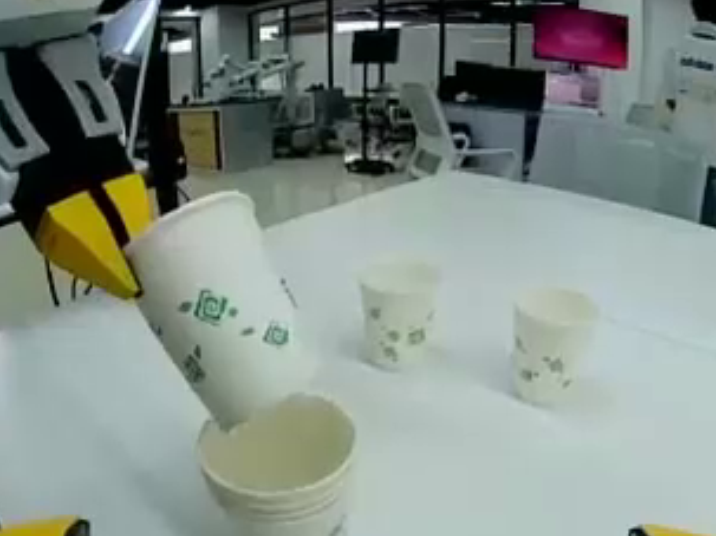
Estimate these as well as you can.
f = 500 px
To grasp the paper cup at 218,303, the gripper must open about 5.6 centimeters.
The estimated length of the paper cup at 218,303 is 8.3 centimeters.
The distance between the lens and the paper cup at 218,303 is 18.5 centimeters.
